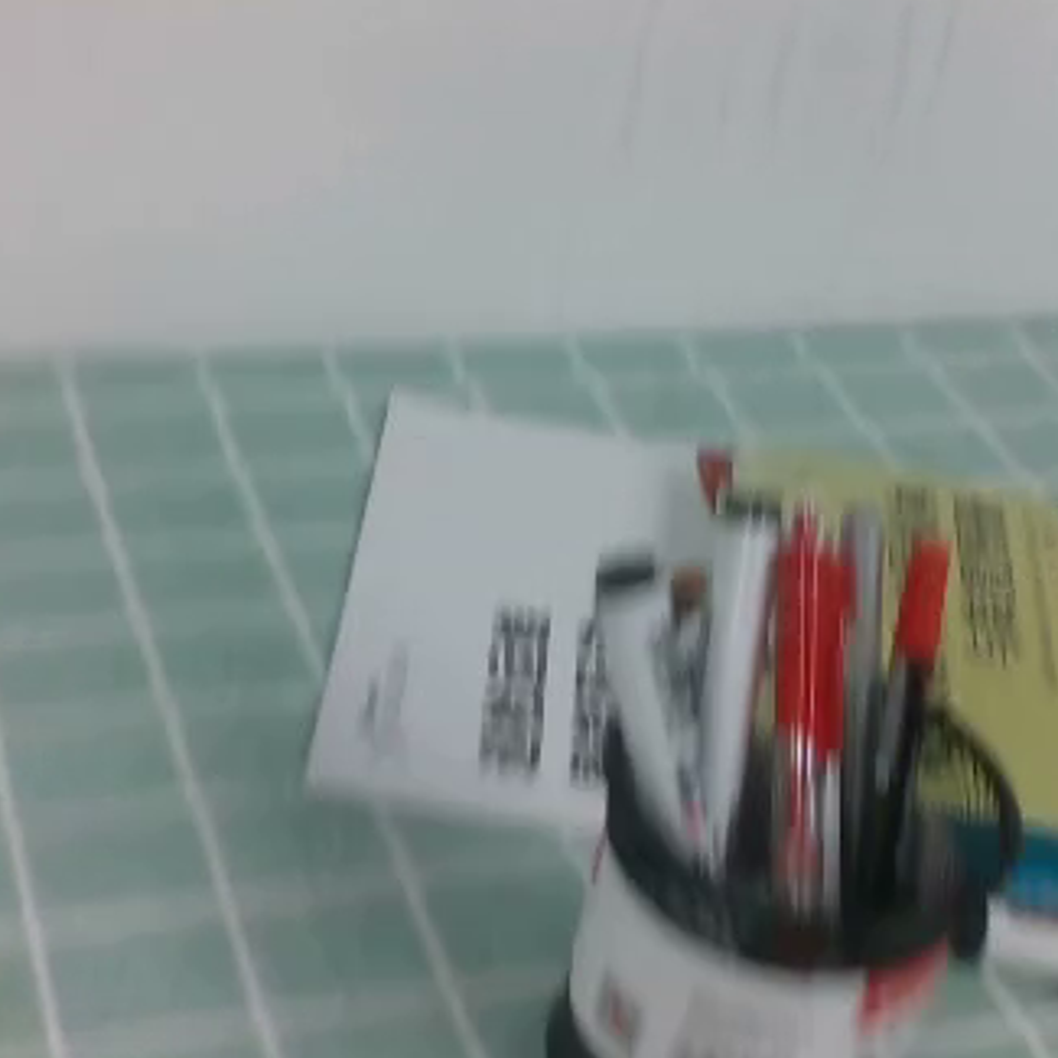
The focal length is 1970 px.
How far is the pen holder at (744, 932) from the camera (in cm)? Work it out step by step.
Real span: about 7.6 cm
Edges: (587, 899), (944, 974)
Span in the image = sqrt((944 - 587)^2 + (974 - 899)^2) = 365 px
Depth = focal length * real span / span in the image = 1970 * 7.6 / 365 = 41.0 cm
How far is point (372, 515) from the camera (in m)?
0.640
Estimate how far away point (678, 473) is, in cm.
68.7
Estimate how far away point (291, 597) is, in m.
0.598
